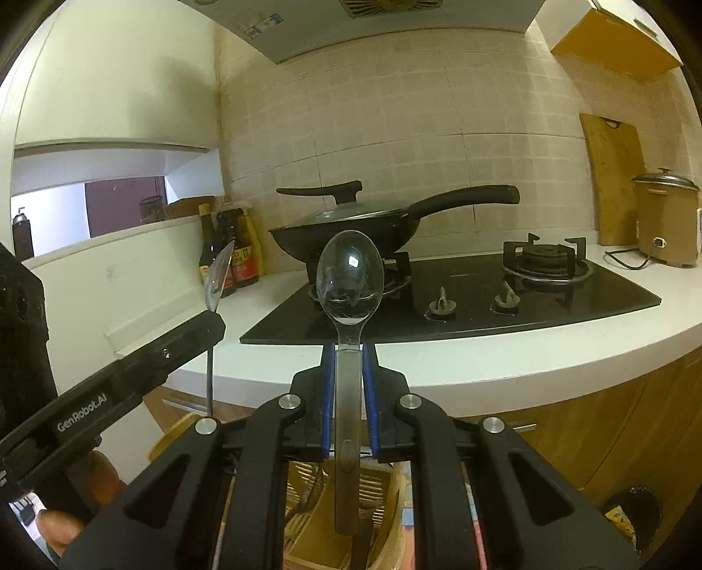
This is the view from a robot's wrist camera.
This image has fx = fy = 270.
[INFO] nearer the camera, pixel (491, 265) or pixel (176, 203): pixel (491, 265)
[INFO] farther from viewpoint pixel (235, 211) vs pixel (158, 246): pixel (235, 211)
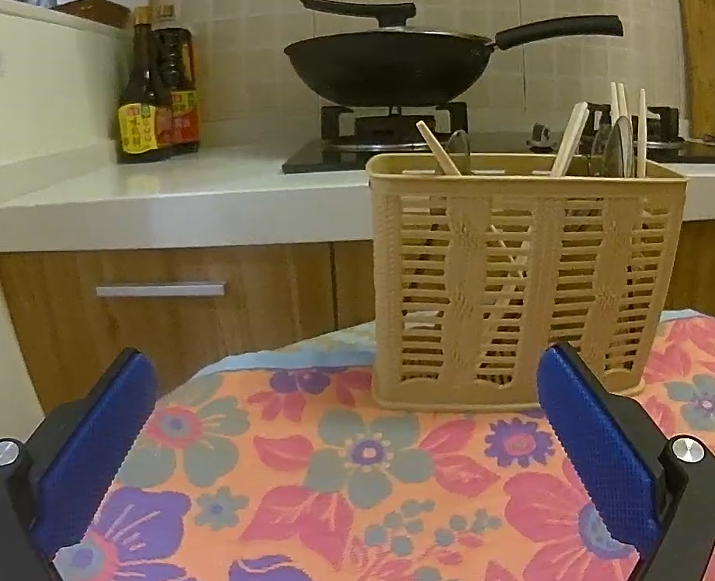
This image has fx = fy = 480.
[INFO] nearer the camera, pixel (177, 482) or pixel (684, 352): pixel (177, 482)
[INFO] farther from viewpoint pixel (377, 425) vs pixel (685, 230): pixel (685, 230)
